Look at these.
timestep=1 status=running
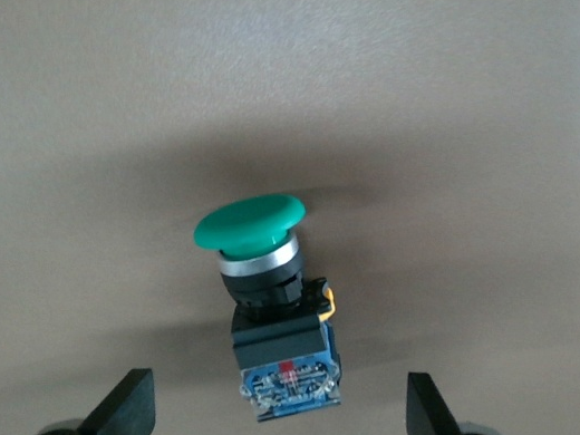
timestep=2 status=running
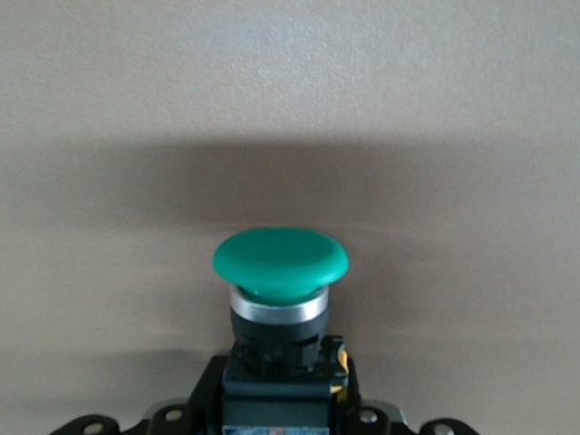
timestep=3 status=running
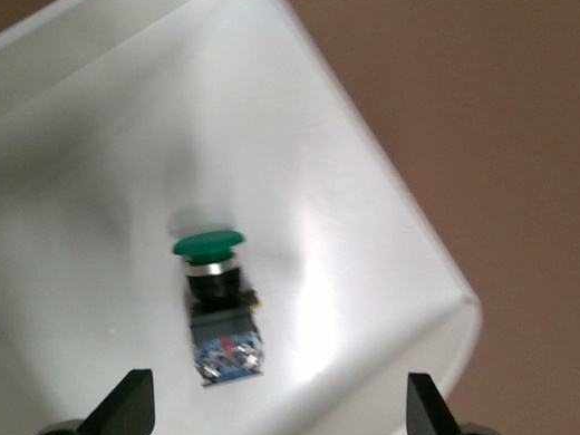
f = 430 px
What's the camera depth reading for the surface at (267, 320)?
Approx. 26.2cm
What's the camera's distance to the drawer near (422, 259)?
Approx. 27.4cm
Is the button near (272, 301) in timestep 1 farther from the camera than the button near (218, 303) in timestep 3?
Nope
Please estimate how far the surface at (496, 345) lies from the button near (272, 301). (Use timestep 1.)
Approx. 10.4cm
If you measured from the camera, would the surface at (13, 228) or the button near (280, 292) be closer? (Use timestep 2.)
The button near (280, 292)
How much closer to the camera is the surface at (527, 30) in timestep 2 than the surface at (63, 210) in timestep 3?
11.9cm
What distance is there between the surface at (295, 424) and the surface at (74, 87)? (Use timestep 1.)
Approx. 16.5cm
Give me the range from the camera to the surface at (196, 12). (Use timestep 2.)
Approx. 13.2cm
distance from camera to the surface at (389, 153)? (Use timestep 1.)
Approx. 16.1cm
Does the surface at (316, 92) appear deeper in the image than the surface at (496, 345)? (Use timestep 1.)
Nope
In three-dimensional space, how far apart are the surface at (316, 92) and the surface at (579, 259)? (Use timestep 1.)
Approx. 12.6cm
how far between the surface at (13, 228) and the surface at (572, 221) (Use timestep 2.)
Approx. 19.1cm
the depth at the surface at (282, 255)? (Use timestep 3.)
Approx. 26.2cm
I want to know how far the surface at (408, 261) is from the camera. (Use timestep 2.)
Approx. 14.7cm
